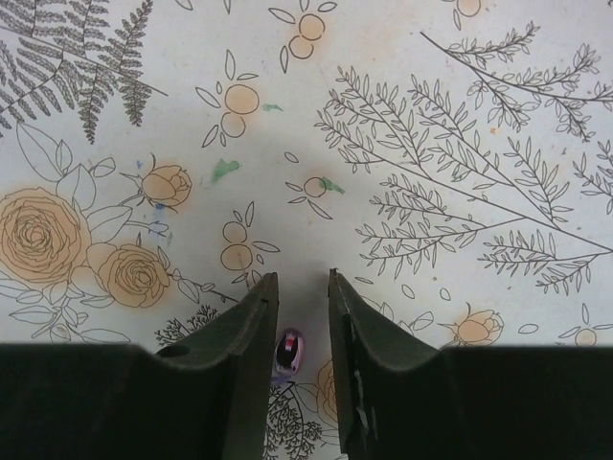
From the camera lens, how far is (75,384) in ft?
0.11

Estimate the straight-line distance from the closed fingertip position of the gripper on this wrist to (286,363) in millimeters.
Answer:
37

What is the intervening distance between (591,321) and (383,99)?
12.8cm

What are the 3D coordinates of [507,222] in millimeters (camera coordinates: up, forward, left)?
(5, 150, -80)

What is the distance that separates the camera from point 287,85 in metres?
0.14

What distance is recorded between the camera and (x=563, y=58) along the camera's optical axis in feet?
0.46

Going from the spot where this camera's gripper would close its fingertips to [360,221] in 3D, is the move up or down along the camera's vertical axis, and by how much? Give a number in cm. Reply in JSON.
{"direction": "up", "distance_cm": 2.4}

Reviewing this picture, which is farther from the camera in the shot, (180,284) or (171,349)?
(180,284)

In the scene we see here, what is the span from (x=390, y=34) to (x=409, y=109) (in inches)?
1.10

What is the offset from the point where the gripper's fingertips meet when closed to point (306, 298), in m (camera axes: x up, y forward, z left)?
(-0.007, 0.005, -0.001)

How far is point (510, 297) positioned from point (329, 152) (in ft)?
0.31

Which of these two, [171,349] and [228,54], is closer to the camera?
[171,349]

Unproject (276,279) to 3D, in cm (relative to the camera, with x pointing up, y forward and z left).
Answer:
(-1.7, 14.2, 1.2)

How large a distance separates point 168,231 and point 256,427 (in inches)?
3.48

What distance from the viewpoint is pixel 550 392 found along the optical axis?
0.105 feet

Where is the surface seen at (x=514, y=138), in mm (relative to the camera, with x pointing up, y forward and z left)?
(37, 145, -81)

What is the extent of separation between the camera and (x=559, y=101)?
14.2cm

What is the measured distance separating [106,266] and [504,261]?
0.16m

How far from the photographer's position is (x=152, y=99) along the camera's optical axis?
0.463ft

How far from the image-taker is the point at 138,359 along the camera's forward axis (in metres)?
0.04

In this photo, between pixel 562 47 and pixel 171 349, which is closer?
pixel 171 349

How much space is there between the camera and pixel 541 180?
5.80 inches

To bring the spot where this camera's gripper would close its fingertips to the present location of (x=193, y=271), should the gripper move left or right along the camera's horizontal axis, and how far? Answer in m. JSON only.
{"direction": "left", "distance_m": 0.044}

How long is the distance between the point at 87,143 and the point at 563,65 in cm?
18.4

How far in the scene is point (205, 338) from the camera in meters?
0.08
